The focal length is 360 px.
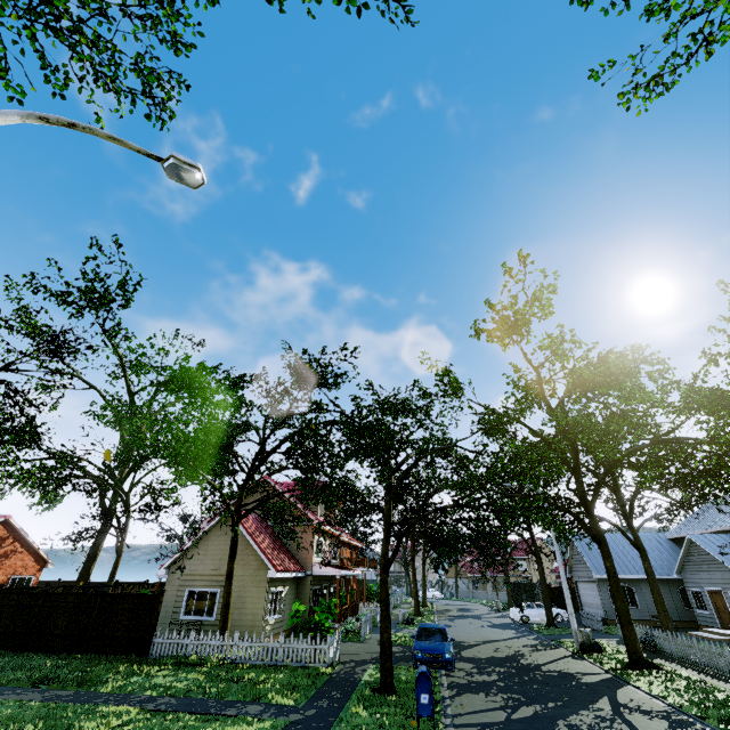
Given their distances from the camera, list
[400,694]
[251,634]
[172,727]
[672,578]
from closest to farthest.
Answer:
1. [172,727]
2. [400,694]
3. [251,634]
4. [672,578]

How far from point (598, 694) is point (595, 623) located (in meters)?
17.3

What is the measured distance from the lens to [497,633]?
82.8 ft

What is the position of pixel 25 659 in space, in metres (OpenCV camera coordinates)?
(-13.92, 12.10, 14.98)

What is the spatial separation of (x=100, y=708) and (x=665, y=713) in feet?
53.2

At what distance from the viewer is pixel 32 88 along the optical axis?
12.2 metres

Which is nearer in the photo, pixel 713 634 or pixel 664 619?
pixel 664 619

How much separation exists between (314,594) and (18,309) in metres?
30.2

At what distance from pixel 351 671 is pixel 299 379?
39.0 feet

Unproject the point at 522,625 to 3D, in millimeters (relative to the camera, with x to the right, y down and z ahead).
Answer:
(12829, 21165, 29641)

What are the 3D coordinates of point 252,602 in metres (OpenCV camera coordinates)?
(-5.94, 12.56, 19.28)

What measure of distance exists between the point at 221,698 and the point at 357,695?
415cm

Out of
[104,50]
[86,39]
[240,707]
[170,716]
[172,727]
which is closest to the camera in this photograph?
[172,727]

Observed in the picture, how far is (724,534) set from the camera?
25.1 meters

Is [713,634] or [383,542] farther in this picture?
[713,634]

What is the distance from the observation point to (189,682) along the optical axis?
41.1 ft

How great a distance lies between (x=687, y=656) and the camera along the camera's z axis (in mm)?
17453

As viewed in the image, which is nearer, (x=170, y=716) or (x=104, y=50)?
(x=170, y=716)

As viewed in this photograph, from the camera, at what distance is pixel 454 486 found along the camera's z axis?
75.5ft

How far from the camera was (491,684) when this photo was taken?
1337cm

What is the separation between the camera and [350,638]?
21.2m

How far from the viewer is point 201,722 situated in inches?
372

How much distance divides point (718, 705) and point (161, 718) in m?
16.2
